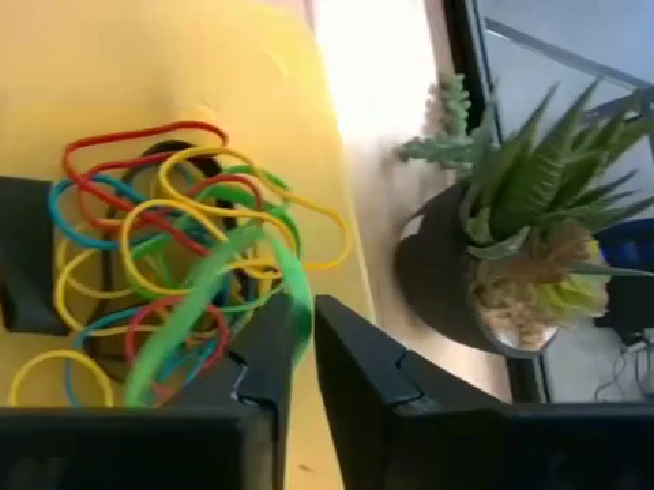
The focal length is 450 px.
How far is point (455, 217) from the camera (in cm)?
21.6
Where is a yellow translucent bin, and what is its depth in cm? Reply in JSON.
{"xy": [41, 74], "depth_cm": 17.5}
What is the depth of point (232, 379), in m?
0.064
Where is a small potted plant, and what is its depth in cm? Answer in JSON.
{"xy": [504, 272], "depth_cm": 19.5}
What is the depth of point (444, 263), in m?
0.220
